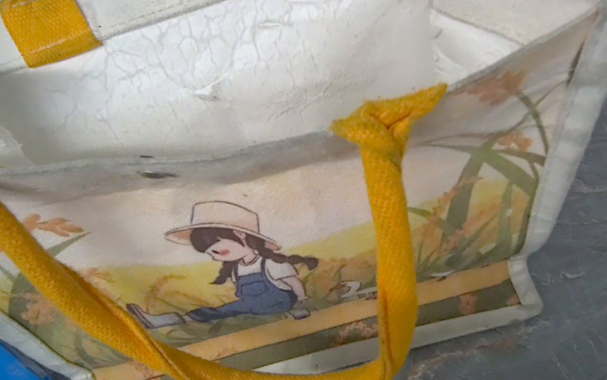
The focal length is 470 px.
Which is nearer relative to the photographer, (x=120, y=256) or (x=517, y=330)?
(x=120, y=256)

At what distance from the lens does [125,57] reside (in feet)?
0.869

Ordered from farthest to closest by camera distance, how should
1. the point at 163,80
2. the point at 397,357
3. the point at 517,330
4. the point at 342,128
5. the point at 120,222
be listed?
the point at 517,330 → the point at 163,80 → the point at 120,222 → the point at 397,357 → the point at 342,128

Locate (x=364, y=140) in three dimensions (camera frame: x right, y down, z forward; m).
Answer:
(0.019, -0.014, 0.143)

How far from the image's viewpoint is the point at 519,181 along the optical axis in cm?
22.6

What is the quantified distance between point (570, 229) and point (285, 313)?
211 mm

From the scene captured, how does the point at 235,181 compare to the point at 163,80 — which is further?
the point at 163,80

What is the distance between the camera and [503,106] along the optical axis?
6.75 inches

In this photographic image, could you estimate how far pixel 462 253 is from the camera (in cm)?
26.5

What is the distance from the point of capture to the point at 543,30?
162 mm

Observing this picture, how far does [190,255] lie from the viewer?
0.246 metres

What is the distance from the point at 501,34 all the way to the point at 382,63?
9.0 cm

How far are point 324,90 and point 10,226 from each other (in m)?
0.162

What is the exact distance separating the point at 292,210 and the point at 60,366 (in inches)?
8.25

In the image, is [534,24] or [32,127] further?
[32,127]

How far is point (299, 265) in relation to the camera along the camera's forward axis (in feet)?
0.822

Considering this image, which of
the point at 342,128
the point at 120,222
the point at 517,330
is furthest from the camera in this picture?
the point at 517,330

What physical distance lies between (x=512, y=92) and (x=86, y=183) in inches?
6.49

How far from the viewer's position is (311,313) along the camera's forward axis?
0.323 metres

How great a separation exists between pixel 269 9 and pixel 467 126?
0.126 meters

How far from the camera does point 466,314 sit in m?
0.305

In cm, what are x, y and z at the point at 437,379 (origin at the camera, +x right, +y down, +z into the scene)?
(8.6, 11.2, 29.0)

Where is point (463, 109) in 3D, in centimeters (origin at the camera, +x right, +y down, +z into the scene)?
(5.7, -2.6, 16.2)
